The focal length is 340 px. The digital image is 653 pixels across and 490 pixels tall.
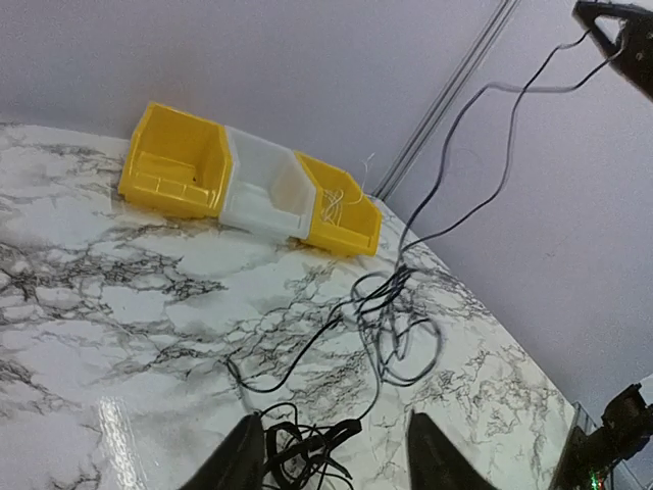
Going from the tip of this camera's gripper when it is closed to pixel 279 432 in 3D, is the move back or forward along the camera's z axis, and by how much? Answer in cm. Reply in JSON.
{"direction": "forward", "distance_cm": 14.1}

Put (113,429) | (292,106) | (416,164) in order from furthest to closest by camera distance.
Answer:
1. (416,164)
2. (292,106)
3. (113,429)

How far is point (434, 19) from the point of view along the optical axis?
2.052 feet

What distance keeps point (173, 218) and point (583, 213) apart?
73.9 centimetres

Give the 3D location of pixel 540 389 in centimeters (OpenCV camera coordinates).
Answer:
(37.2, 24.7, 50.8)

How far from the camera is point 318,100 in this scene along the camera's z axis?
0.642 metres

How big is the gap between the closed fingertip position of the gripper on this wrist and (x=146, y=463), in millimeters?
155

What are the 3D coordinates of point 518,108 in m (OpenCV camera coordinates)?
(0.440, -0.338, 0.687)

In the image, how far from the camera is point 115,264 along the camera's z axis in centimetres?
27.1

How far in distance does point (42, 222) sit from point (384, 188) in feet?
2.675

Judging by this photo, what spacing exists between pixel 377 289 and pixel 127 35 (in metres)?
0.534

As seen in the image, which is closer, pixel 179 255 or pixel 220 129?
pixel 179 255

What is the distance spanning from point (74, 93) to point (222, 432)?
51.0 centimetres

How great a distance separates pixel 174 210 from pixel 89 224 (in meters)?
0.106

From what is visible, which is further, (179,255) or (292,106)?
(292,106)

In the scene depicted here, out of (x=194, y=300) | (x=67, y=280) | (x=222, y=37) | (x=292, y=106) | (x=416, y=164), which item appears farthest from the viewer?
(x=416, y=164)

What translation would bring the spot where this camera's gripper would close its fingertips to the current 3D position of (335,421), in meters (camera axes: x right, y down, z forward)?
(0.001, 0.091, 0.176)

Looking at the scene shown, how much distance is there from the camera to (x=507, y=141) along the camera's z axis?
2.329ft

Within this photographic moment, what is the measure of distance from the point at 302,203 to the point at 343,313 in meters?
0.156

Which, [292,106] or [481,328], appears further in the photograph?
[292,106]

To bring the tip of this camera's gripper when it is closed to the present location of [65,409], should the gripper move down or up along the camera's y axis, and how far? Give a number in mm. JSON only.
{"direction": "down", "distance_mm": 46}

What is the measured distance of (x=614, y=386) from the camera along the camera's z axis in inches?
19.88

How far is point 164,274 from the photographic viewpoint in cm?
30.0

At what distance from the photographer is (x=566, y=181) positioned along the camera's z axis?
0.611 metres

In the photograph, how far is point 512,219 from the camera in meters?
0.700

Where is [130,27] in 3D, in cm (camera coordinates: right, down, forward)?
(-29.5, -32.6, 36.7)

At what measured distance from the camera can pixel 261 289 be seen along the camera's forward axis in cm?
36.0
